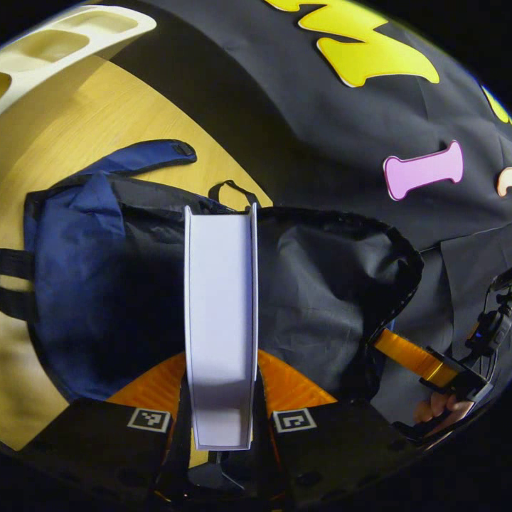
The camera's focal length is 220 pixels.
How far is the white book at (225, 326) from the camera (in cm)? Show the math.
Real size ≈ 3.8 cm
Opposite edges: (184, 327), (257, 326)
Size in pixels = √((257 - 184)² + (327 - 326)²) = 73 px
Distance = focal length · real size / size in pixels = 220 · 3.8 / 73 = 11.5 cm
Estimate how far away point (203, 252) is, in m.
0.11
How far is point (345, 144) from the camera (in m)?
0.39
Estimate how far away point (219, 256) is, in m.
0.12
